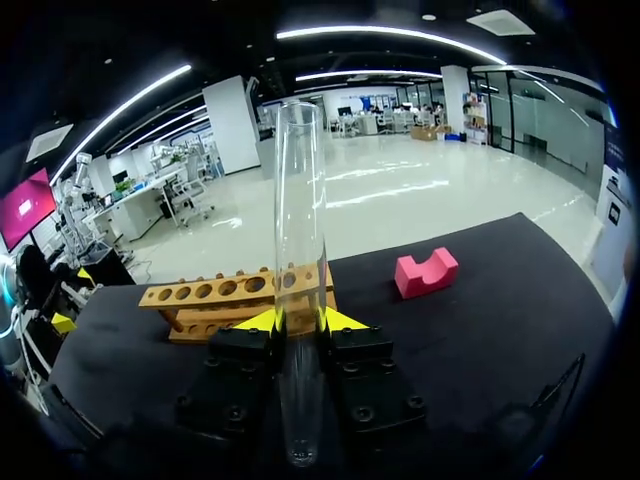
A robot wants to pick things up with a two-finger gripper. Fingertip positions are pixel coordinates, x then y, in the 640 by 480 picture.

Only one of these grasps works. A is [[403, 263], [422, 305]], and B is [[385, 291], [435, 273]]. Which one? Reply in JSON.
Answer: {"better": "A", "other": "finger_hits_object"}

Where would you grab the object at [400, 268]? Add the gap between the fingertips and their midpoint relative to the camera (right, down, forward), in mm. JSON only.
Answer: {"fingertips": [[426, 256], [449, 298]], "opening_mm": 89, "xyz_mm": [181, 59, 249]}

